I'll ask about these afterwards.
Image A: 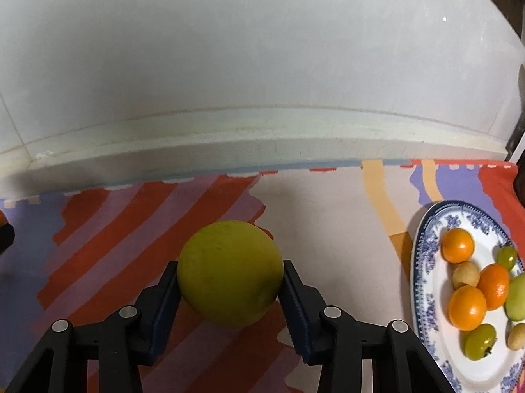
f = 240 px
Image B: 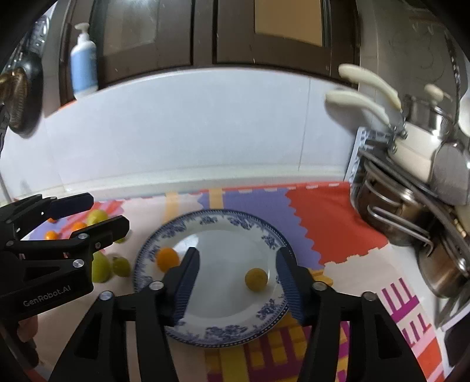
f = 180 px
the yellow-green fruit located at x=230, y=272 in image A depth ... 3 inches
